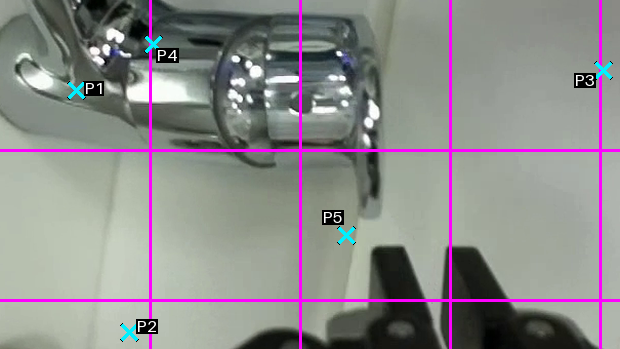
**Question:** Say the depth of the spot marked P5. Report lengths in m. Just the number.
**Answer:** 0.314

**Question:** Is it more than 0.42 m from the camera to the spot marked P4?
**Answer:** Nope

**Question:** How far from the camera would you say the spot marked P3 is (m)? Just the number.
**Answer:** 0.256

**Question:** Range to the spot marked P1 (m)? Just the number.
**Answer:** 0.297

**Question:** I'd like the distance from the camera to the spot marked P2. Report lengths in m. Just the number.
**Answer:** 0.386

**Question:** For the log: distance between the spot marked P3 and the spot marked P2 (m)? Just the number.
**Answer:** 0.260

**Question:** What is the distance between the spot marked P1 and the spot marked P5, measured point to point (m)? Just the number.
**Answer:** 0.124

